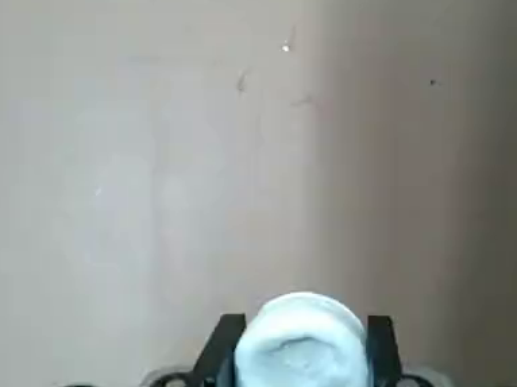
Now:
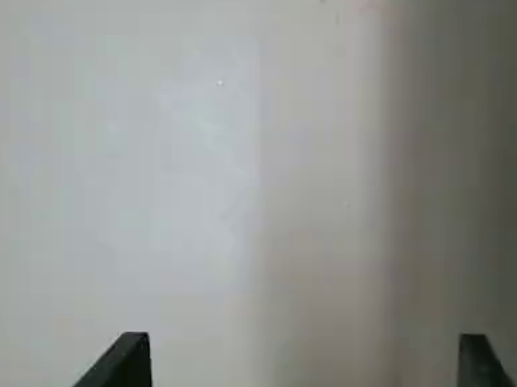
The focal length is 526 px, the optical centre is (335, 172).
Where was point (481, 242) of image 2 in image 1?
out of view
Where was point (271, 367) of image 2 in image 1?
out of view
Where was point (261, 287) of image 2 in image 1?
out of view
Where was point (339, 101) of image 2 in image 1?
[261, 225]
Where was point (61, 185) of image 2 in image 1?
out of view
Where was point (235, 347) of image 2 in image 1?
out of view
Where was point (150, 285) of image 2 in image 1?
out of view
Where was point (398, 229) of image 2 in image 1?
out of view
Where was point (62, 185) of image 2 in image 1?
out of view
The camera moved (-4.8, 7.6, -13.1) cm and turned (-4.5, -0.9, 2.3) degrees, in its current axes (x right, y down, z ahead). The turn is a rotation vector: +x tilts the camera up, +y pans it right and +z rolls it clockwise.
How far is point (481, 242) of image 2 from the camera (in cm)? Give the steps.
Match in image 1: out of view, so can't triangulate
Depth ≈ 53.5 cm
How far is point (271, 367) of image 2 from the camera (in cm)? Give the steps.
Match in image 1: out of view, so can't triangulate
Depth ≈ 57.7 cm
